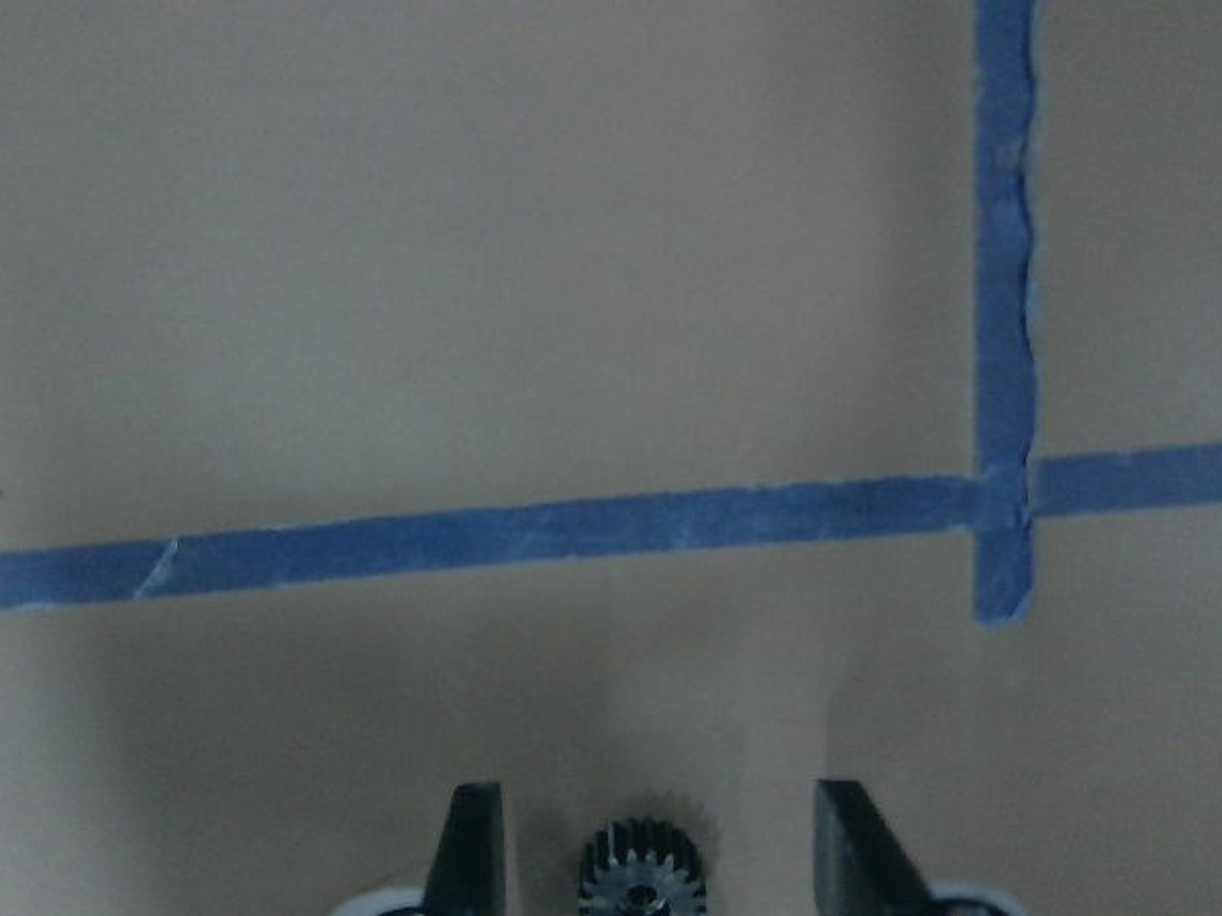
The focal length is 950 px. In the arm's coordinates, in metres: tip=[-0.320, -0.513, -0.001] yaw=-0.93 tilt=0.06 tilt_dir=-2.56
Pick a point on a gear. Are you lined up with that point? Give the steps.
Gear: at (643, 890)
Going straight down, the gripper lands at: (654, 816)
Offset right in the picture ≈ -0.002 m
Offset up in the picture ≈ -0.013 m
Picture right, in the arm's axes = (cos(yaw), sin(yaw)) = (cos(-0.93), sin(-0.93)) = (0.598, -0.802)
Picture up, in the arm's axes = (-sin(yaw), cos(yaw)) = (0.802, 0.598)
Move = offset right * picture right + offset up * picture up = -0.002 * (0.598, -0.802) + (-0.013) * (0.802, 0.598) = (-0.012, -0.006) m
Goal = tip + move = (-0.320, -0.513) + (-0.012, -0.006) = (-0.332, -0.519) m
Distance to move = sqrt((-0.012)^2 + (-0.006)^2) = 0.013 m
Lined up (within 0.02 m)? 0.013 < 0.02, so yes
